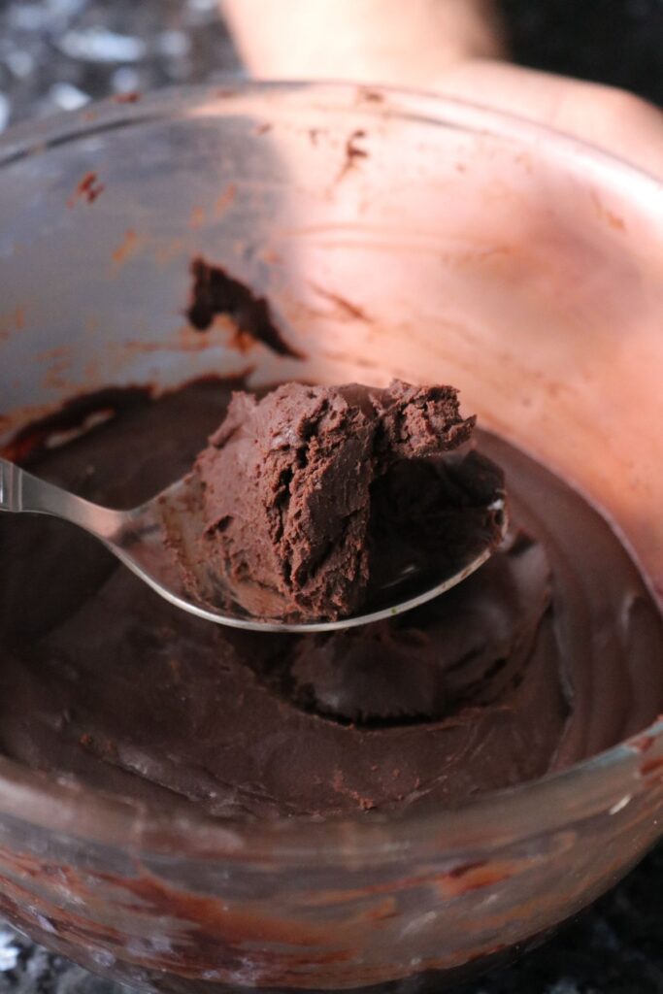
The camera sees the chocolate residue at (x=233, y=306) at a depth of 33.9 centimetres.
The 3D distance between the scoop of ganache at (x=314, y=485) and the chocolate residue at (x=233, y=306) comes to 9.6 centimetres.
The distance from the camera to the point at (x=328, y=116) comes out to 32.2 centimetres.
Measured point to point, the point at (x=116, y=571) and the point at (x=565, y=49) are 21.9 centimetres apart.
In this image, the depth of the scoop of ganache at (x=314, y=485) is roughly 25.4 centimetres.
